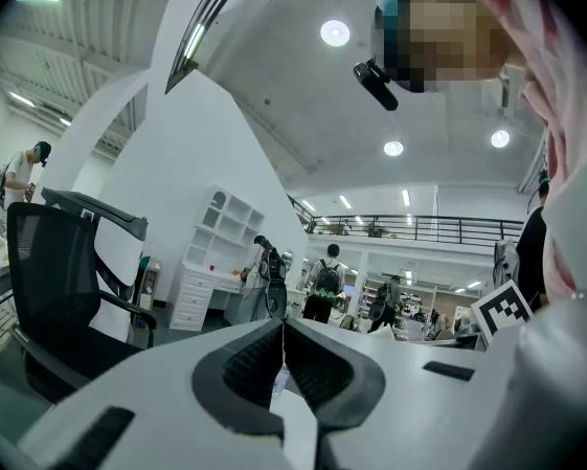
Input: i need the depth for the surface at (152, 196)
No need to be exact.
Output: Around 1.5 metres.
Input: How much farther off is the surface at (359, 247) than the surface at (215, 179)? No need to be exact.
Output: Around 2.6 metres.
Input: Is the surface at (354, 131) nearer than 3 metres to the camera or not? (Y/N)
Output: N.
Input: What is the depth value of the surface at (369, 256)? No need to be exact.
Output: Around 4.9 metres.
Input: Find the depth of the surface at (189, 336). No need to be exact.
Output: Around 1.3 metres.
